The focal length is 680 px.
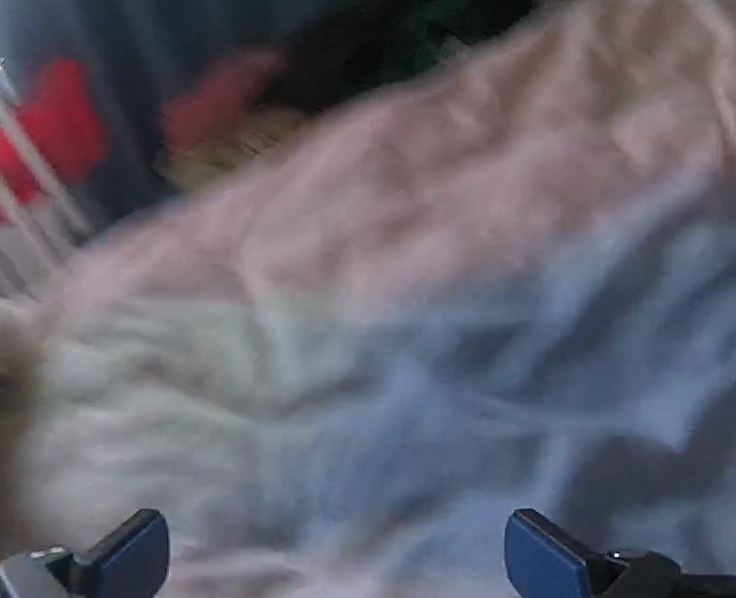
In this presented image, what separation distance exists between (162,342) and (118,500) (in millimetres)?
116

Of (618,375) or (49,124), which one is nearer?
(618,375)

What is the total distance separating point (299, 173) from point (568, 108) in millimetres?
193

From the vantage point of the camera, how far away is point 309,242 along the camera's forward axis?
40.6cm

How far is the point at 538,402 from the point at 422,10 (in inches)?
42.18

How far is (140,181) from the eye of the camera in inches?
54.12

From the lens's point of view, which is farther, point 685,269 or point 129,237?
point 129,237

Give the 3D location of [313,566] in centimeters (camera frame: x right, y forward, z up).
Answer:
(-1.8, 21.5, -9.0)

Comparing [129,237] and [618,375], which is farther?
[129,237]

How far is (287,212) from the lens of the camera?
44.3cm

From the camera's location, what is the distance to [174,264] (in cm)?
45.0

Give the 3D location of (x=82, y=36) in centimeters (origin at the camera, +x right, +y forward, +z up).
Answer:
(-63.0, 134.4, 60.2)

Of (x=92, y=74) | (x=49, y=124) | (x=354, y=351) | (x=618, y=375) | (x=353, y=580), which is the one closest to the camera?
(x=353, y=580)

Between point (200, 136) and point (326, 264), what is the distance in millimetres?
962

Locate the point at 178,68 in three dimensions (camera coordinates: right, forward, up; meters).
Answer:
(-0.418, 1.420, 0.524)

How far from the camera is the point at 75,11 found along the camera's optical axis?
4.327 feet

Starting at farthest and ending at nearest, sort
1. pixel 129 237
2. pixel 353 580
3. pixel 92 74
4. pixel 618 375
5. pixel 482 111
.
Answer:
1. pixel 92 74
2. pixel 129 237
3. pixel 482 111
4. pixel 618 375
5. pixel 353 580

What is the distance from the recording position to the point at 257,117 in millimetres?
1197

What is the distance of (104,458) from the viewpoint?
31.8 cm

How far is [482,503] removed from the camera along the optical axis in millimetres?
202

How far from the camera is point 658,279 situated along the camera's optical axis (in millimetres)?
266

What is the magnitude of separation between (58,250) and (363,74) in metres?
0.605

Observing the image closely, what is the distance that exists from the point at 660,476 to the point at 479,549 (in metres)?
0.059
